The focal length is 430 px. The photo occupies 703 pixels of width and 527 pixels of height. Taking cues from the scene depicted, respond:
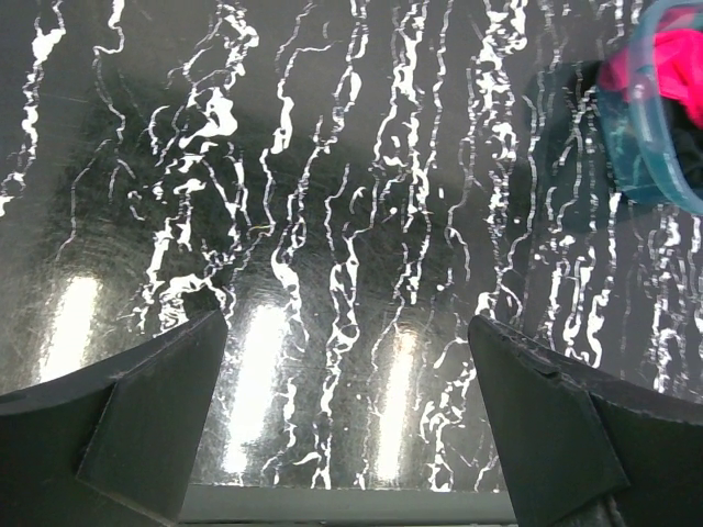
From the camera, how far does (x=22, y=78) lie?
0.974 feet

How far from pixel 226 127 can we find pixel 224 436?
251 millimetres

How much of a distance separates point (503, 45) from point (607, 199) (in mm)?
231

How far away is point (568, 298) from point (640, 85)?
0.243 m

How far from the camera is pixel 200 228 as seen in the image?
340mm

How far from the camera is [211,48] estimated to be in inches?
13.77

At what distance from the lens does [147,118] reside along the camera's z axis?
32.8 cm

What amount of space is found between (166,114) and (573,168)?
1.483 ft

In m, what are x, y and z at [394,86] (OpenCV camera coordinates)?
(0.041, -0.178, 0.419)

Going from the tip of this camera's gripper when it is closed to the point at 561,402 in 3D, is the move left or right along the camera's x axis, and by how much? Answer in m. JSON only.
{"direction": "right", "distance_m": 0.044}

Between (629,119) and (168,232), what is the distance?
523 millimetres

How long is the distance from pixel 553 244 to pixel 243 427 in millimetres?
387

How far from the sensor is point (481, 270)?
1.479 ft

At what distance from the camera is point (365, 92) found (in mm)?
405

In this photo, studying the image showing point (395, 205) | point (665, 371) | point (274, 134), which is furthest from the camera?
point (665, 371)

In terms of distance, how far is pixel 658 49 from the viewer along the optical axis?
0.500m

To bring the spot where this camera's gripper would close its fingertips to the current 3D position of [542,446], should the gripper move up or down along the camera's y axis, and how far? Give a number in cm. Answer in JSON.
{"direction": "down", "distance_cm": 2.1}

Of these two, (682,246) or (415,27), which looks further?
(682,246)

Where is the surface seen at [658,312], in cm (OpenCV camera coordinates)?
(40.9, 6.0, 56.7)

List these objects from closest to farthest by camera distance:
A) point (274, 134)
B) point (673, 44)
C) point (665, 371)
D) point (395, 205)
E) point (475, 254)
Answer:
point (274, 134)
point (395, 205)
point (475, 254)
point (673, 44)
point (665, 371)

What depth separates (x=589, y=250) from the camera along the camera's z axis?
51.9cm

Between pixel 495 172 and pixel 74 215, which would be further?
pixel 495 172

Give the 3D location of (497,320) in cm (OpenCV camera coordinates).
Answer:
(15.4, 5.6, 45.6)

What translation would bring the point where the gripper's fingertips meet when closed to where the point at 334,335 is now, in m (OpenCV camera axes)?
(-0.015, 0.041, 0.233)

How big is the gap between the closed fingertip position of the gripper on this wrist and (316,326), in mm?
231

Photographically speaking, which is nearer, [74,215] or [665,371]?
[74,215]

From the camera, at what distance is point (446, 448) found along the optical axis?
42.4 cm
